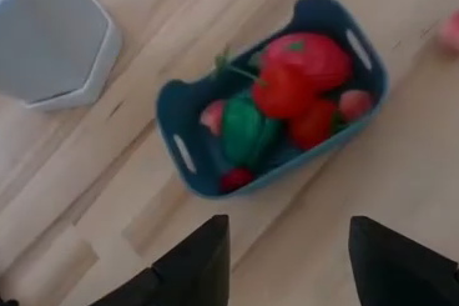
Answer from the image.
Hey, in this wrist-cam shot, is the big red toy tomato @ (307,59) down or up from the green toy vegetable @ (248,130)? up
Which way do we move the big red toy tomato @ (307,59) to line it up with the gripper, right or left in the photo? left
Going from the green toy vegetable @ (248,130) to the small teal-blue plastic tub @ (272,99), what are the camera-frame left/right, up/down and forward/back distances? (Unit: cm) right: 1.6, up: 1.9, back: 2.1
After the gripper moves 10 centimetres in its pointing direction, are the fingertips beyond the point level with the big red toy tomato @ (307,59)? No
